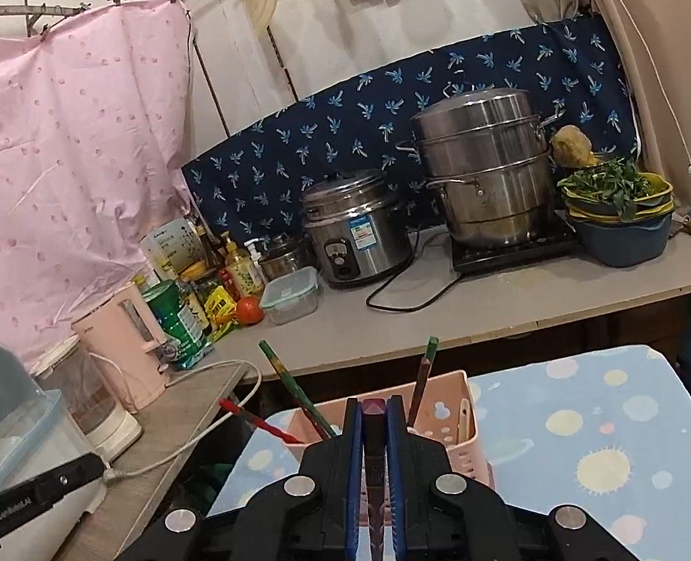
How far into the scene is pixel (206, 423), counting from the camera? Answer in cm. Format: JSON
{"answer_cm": 61.3}

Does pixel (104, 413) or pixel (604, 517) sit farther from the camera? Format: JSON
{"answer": "pixel (104, 413)"}

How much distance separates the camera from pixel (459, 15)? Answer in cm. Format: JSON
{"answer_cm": 96.4}

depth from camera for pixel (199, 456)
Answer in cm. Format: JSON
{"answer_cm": 72.6}

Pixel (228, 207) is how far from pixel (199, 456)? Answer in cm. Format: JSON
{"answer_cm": 86.5}

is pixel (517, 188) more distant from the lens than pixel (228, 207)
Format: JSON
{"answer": false}

